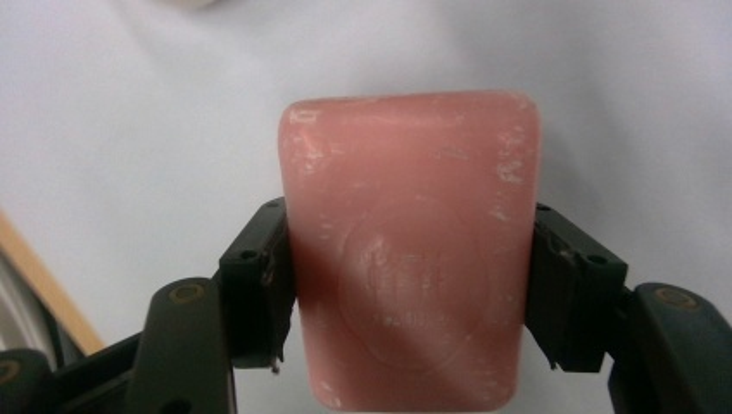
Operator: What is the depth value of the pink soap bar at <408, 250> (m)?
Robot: 0.066 metres.
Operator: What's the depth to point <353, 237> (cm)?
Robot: 6.7 centimetres.
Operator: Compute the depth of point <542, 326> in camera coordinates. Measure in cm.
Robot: 7.3 centimetres.
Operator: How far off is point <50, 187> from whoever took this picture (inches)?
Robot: 5.8 inches.
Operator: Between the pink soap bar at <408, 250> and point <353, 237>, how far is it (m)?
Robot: 0.010 metres.
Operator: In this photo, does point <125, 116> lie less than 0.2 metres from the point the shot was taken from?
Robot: Yes.
